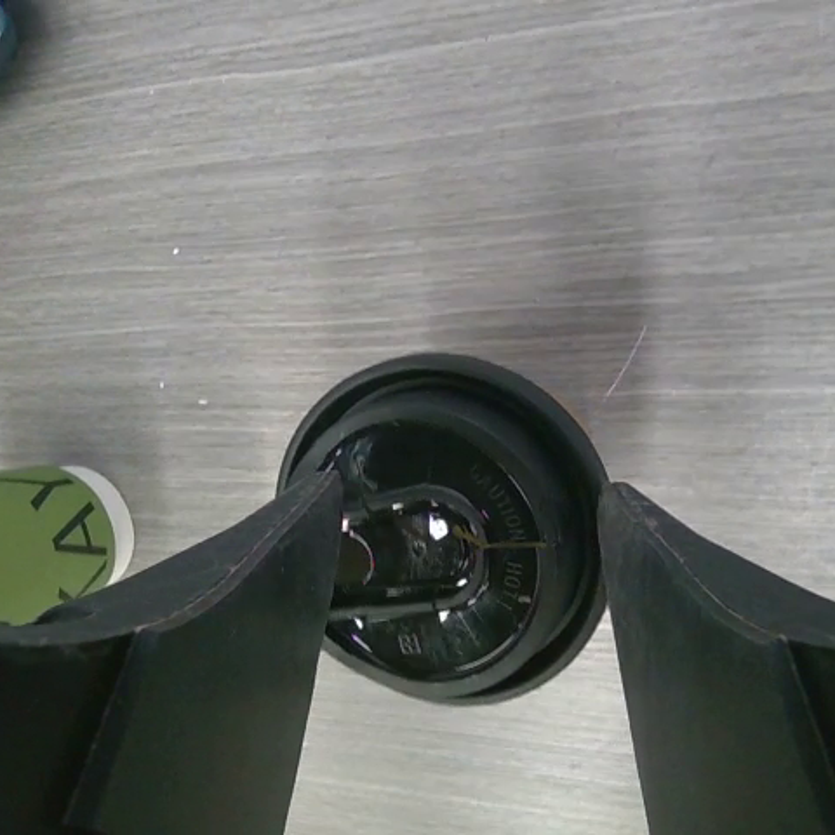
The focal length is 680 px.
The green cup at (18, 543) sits 19.8 cm from the gripper's fingertips.
